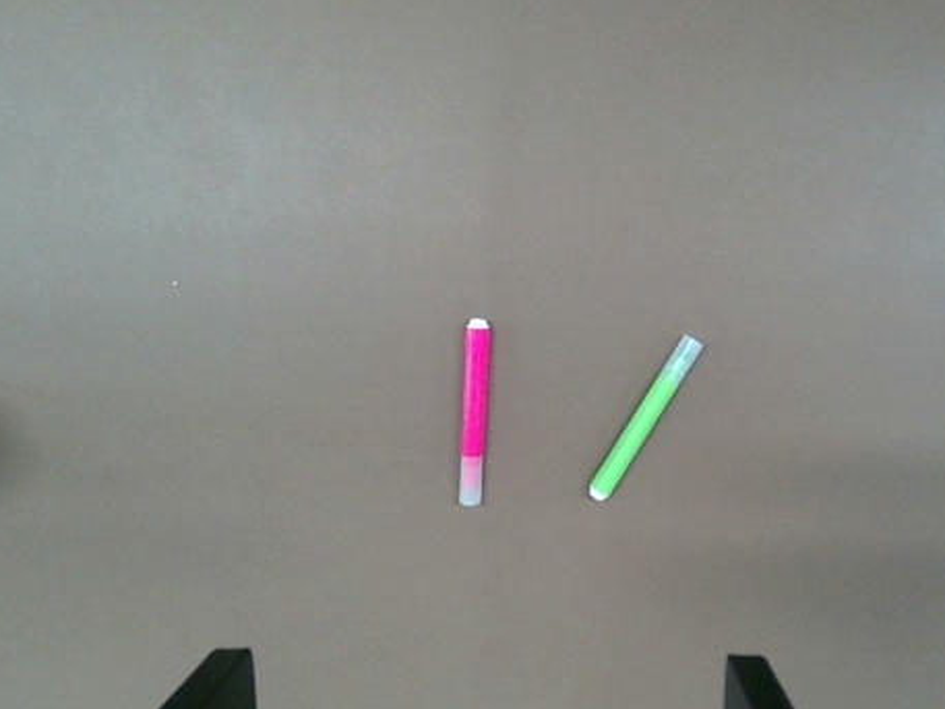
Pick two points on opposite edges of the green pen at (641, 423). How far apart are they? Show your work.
Actual span: about 13.3 cm
Edges: (594, 499), (694, 340)
Span in pixels = sqrt((694 - 594)^2 + (499 - 340)^2) = 188 px
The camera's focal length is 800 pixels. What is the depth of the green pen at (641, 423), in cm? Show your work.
Distance = focal length * actual span / span in pixels = 800 * 13.3 / 188 = 56.6 cm
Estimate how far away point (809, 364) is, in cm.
56.3
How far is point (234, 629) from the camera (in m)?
0.60
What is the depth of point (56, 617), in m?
0.60
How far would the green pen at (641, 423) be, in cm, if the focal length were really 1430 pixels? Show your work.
Distance = focal length * actual span / span in pixels = 1430 * 13.3 / 188 = 101.2 cm
